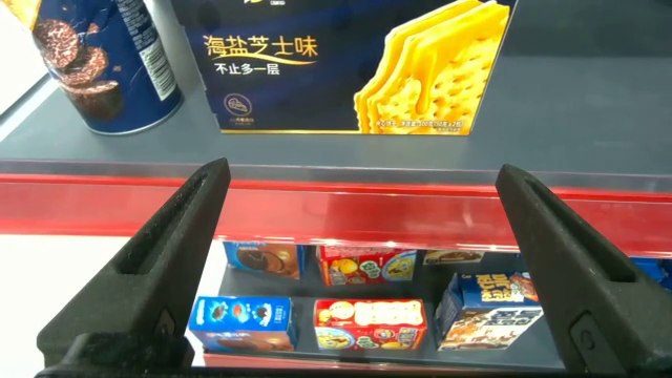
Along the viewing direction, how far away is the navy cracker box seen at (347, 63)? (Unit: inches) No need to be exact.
Somewhere near 7in.
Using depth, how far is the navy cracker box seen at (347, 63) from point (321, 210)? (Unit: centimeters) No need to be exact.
Approximately 8cm.
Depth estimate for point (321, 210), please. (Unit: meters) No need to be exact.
Estimated at 0.20m.
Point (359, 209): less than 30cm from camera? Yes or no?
Yes.
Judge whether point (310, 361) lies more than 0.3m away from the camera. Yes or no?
Yes.
